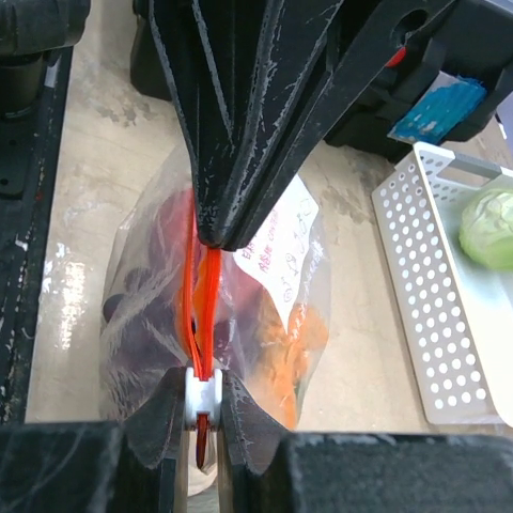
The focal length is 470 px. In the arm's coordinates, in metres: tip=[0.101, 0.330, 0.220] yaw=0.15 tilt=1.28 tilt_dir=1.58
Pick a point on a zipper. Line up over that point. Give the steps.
Zipper: pixel (199, 290)
Spot straight below the gripper: (82, 456)
Offset right in the image ≈ -0.008 m (measured parallel to the ground, though from here the point appears right of the landing spot)
Offset up in the image ≈ 0.020 m
Image right, in the arm's axes = (cos(yaw), sin(yaw)) = (cos(0.15), sin(0.15)) = (0.989, 0.149)
Image up, in the arm's axes = (-sin(yaw), cos(yaw)) = (-0.149, 0.989)
Move = offset right · image right + offset up · image up = -0.008 · (0.989, 0.149) + 0.020 · (-0.149, 0.989) = (-0.011, 0.019) m
Target = tip + move = (0.101, 0.330) + (-0.011, 0.019) = (0.090, 0.349) m
Length of the move = √((-0.011)² + 0.019²) = 0.022 m
Lined up before the move (within 0.02 m)? 0.022 ≥ 0.02, so no
